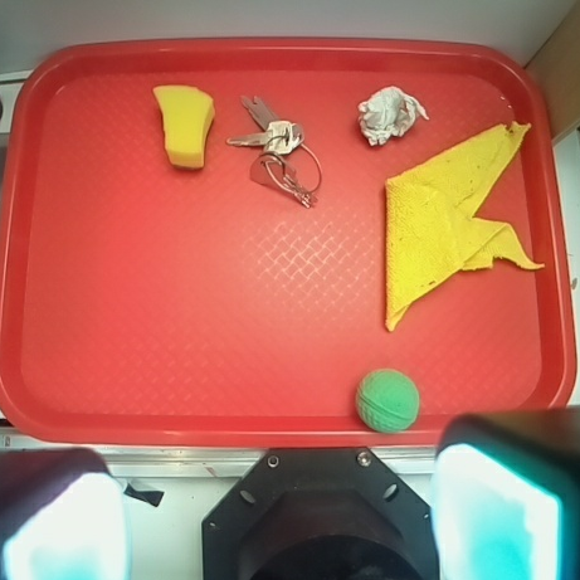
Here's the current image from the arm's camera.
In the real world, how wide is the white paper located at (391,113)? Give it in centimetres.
4.4 cm

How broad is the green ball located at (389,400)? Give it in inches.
1.6 in

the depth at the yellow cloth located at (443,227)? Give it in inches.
11.3 in

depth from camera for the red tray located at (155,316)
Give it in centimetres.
29.9 cm

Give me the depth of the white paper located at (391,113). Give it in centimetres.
30.1 cm

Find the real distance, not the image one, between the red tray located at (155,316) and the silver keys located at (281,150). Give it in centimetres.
15.4 cm

